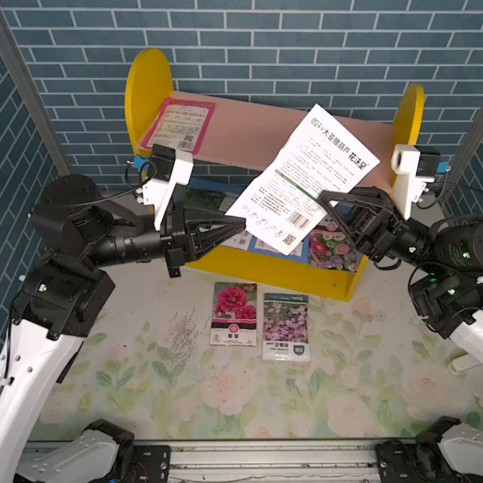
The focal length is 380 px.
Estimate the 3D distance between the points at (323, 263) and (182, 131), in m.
0.43
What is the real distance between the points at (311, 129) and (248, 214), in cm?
12.8
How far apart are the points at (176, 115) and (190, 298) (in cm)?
46.1
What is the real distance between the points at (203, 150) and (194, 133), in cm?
4.6
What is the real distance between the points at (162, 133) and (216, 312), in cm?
45.8
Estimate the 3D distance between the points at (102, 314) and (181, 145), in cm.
49.8
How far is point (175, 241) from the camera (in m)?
0.43
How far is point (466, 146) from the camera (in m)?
1.11
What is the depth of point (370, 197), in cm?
49.1
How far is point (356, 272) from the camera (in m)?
0.88
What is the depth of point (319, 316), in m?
0.97
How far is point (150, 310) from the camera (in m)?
0.98
